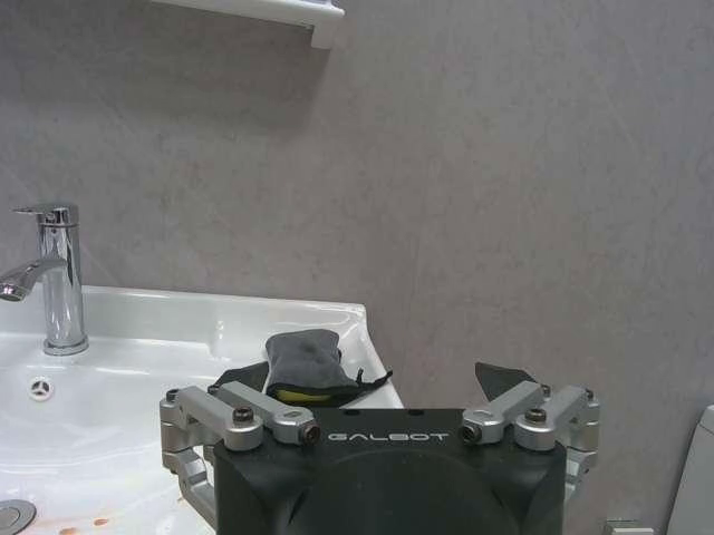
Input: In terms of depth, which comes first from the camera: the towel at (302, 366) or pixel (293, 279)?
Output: towel at (302, 366)
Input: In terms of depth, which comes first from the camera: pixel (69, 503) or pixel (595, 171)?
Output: pixel (69, 503)
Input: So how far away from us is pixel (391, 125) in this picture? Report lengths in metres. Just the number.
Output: 0.639
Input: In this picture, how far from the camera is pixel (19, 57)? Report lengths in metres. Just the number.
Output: 0.551
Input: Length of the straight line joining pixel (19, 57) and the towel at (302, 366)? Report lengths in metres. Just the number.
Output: 0.533
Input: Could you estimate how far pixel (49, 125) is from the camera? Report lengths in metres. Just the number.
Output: 0.572
